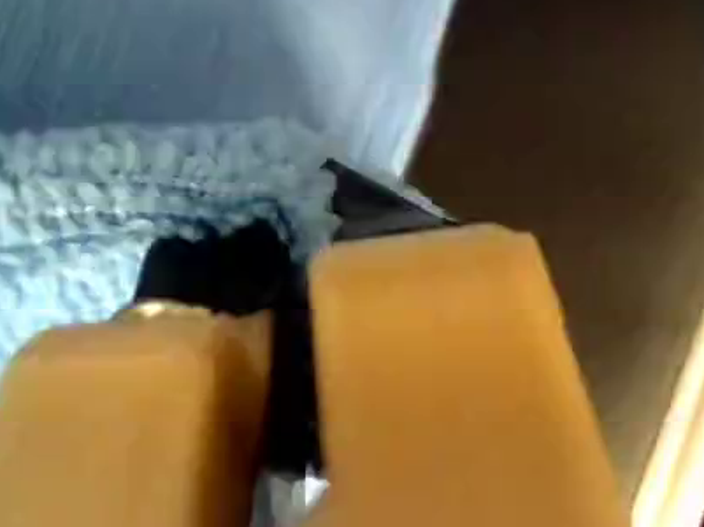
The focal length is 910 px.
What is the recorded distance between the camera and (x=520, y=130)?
0.32 meters

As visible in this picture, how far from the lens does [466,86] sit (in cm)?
30.0

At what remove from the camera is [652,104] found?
36.2 centimetres

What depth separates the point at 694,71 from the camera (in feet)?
1.23

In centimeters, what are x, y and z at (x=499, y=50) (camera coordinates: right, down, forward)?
(5.1, -7.4, 30.8)

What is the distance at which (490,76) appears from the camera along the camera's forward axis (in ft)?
1.01

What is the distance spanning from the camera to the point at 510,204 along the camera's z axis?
1.042 feet

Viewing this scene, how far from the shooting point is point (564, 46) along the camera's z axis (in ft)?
1.08

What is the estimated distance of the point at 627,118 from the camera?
13.93 inches

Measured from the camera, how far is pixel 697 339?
40.7 centimetres
